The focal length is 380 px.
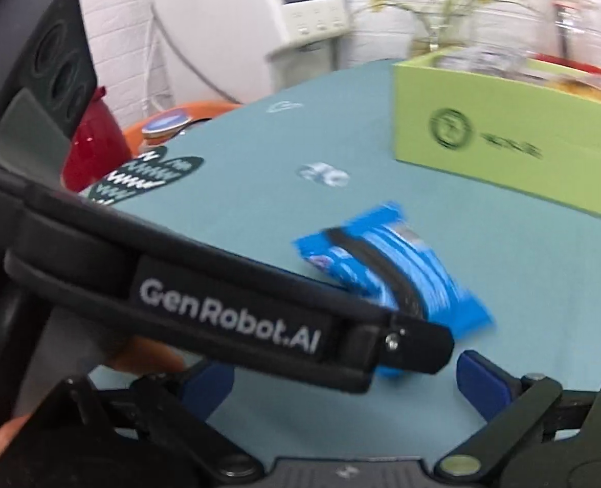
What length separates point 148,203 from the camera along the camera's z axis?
342 millimetres

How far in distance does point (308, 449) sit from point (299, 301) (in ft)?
0.31

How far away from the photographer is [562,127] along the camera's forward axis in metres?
0.22

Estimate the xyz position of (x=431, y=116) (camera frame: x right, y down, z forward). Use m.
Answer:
(0.105, -0.106, 0.289)

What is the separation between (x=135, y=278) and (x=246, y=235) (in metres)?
0.20

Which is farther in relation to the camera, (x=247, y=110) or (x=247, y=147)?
(x=247, y=110)

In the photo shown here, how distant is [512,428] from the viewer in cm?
6.0

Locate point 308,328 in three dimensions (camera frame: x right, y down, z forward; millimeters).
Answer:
(2, 20, 88)

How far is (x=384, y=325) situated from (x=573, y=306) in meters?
0.15

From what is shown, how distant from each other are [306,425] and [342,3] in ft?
2.83

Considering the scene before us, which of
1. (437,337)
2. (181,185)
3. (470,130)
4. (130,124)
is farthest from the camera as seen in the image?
(130,124)

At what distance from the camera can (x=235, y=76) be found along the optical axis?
789 mm

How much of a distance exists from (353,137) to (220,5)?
547mm

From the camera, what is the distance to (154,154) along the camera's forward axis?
0.45m

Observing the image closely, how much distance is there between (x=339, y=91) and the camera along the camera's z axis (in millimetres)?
563

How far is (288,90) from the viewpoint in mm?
595

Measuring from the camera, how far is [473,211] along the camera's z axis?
259mm

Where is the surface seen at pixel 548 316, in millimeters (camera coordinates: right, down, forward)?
(134, 39, 174)

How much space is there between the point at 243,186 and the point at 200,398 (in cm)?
25.6

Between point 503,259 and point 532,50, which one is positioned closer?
point 503,259

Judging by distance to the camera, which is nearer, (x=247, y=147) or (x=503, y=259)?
(x=503, y=259)

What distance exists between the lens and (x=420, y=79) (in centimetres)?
27.7

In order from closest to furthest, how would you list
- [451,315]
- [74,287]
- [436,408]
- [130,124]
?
1. [74,287]
2. [436,408]
3. [451,315]
4. [130,124]
